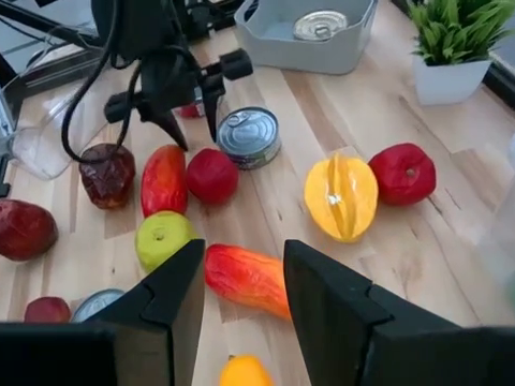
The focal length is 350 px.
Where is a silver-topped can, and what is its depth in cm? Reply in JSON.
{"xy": [248, 139], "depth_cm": 45.7}
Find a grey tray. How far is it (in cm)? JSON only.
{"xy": [329, 57], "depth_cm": 50.9}
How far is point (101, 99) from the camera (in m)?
0.592
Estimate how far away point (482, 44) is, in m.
0.372
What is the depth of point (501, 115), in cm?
42.4
